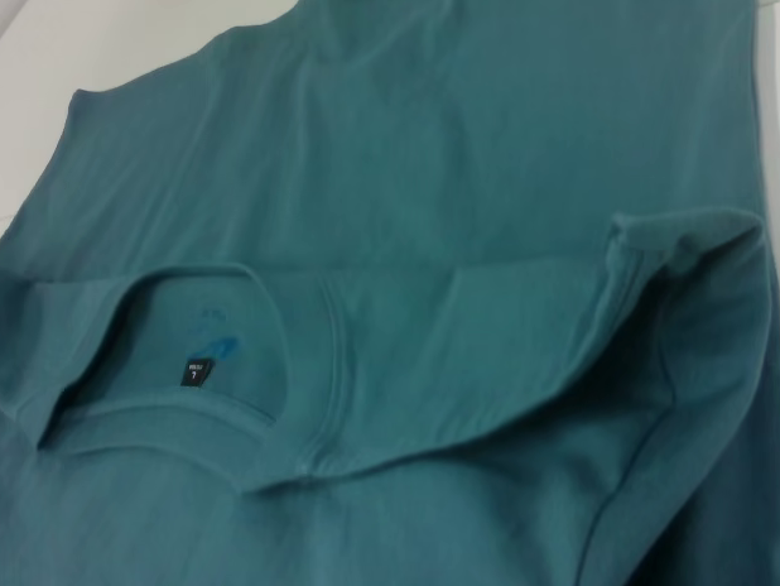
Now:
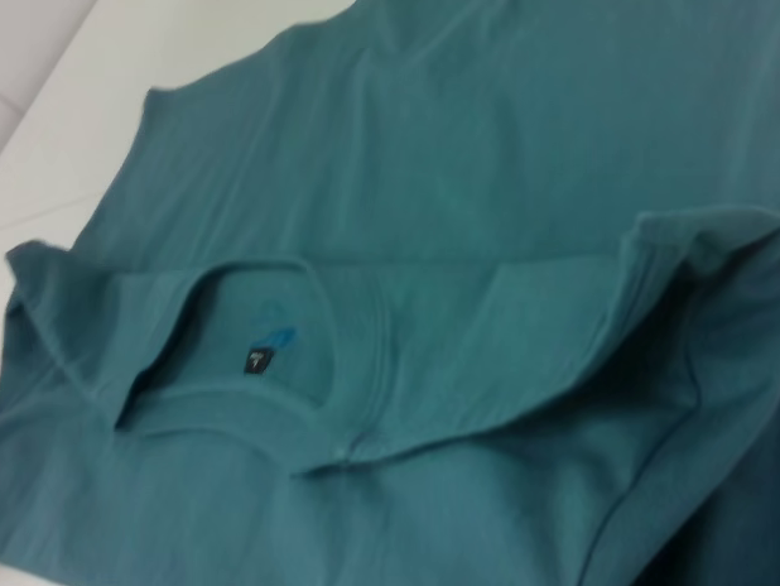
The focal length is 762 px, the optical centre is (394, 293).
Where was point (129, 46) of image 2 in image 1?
[60, 54]
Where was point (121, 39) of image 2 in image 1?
[52, 46]
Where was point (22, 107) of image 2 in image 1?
out of view
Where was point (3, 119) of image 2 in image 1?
out of view
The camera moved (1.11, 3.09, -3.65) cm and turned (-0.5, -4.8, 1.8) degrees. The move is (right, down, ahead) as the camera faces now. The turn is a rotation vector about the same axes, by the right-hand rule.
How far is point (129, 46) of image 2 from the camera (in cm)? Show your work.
In image 1: (60, 54)
Lens distortion: small
Corrected for the turn = (60, 54) rotated by (0.5, 4.8, -1.8) degrees = (126, 64)
Shift in y = 64 - 46 = 18 px
Pixels from centre = 64 - 293 = -229 px
Depth = (focal length · move down - pixels from centre · move ahead) / shift = (762 · 3.09 - (-229) · (-3.65)) / 18 = (2354.58 - 835.85) / 18 = 1518.73 / 18 = 84.4 cm
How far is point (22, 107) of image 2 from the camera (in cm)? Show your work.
In image 1: out of view, so can't triangulate
Depth ≈ 94.9 cm
